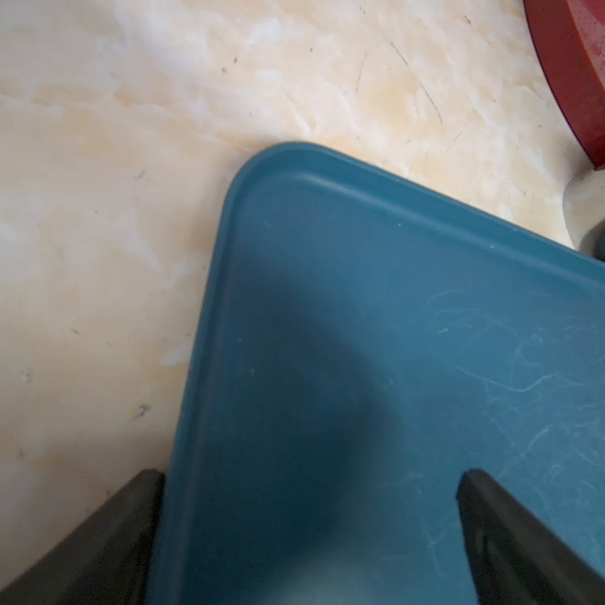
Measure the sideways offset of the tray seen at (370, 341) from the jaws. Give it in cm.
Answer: About 2.3 cm to the right, I think.
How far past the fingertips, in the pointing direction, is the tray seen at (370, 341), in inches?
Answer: Approximately 1.9 in.
